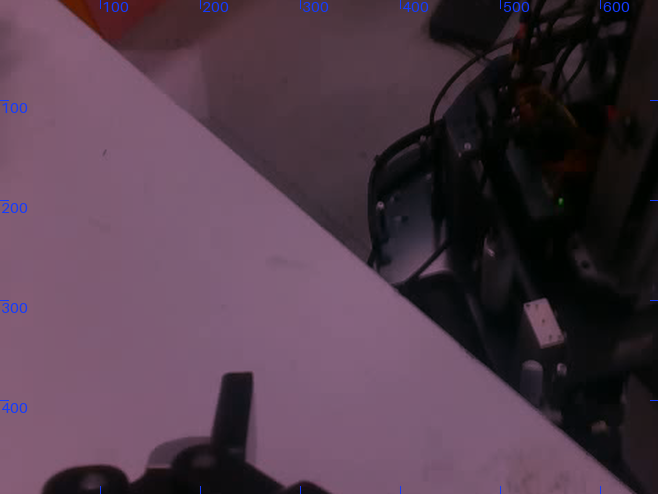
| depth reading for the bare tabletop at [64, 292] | 48 cm |
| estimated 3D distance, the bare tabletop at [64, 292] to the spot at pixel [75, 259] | 2 cm |
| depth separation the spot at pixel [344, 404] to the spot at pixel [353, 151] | 68 cm |
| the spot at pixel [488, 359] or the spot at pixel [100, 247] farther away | The spot at pixel [488, 359] |
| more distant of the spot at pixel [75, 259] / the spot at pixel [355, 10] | The spot at pixel [355, 10] |
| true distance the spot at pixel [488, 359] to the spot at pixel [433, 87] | 50 cm |
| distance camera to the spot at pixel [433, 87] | 114 cm |
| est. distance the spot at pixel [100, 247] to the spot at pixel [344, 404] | 18 cm |
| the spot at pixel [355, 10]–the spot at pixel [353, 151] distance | 25 cm |
